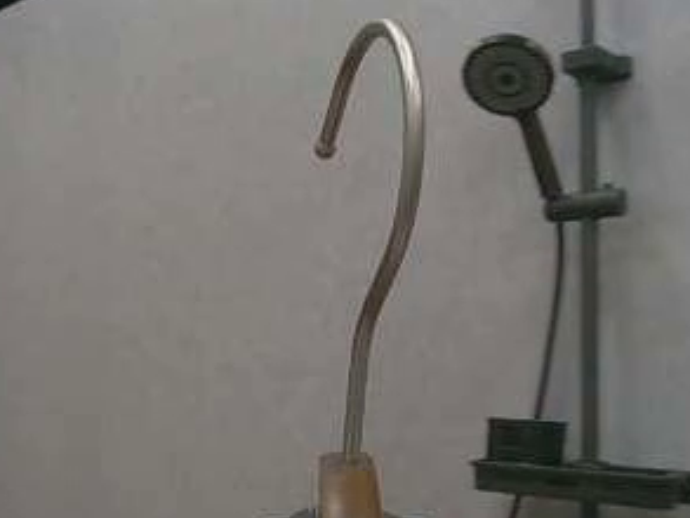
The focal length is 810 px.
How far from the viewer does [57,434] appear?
6.698 ft

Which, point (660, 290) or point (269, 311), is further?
point (269, 311)

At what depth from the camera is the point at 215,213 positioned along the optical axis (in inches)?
67.92

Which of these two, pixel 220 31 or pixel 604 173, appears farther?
pixel 220 31

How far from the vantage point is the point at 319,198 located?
5.096ft

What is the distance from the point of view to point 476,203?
1.337 m

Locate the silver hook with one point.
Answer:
[413, 149]

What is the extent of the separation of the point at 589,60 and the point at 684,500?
597 mm

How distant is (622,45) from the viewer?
1211 millimetres

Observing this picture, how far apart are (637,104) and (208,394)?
989mm

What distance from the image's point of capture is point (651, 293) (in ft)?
3.757

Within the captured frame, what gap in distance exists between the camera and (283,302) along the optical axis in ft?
5.196

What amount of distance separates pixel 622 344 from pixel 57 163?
5.147ft

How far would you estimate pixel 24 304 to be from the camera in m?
2.206

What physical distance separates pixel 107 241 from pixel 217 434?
596 mm

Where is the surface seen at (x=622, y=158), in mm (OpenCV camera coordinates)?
(394, -141, 1191)

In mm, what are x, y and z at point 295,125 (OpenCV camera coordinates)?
(-97, -259, 1614)
